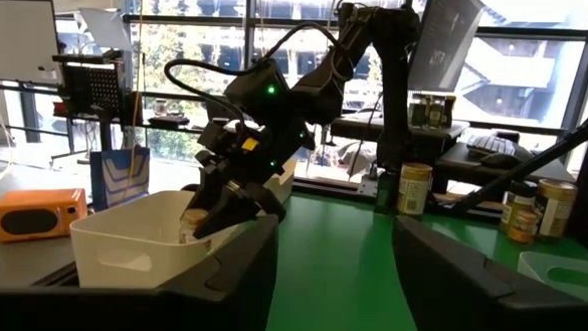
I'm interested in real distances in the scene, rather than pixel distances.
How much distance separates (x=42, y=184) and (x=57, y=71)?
1144 mm

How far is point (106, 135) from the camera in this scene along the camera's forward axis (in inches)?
103.20

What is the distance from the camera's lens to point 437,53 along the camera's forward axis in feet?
3.508

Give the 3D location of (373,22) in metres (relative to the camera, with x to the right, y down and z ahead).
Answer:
(0.130, -0.233, 0.534)

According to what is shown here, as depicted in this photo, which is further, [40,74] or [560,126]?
[40,74]

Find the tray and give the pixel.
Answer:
[145,236]

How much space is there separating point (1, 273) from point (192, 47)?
2.473 meters

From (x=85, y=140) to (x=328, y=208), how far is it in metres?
3.529

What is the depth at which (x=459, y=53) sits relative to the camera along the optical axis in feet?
4.321

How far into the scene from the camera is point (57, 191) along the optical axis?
2.314m

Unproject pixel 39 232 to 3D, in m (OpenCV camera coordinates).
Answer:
(-1.682, 0.446, 2.135)

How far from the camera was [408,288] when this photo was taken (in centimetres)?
9.1

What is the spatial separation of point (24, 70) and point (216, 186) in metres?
3.687

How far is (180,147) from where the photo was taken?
10.770ft

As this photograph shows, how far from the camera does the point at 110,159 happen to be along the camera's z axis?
2.622 m

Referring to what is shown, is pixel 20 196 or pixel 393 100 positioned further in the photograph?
pixel 20 196

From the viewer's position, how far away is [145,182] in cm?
297.8

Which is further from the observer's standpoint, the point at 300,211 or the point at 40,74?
the point at 40,74
